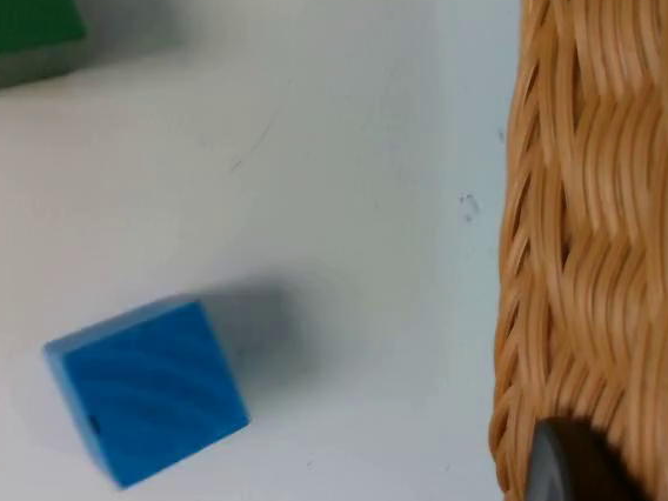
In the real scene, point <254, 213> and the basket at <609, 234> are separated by 23 cm, point to point.
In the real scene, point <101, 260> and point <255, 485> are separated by 12 cm, point to point.
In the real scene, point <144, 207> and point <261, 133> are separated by 6 cm, point to point.
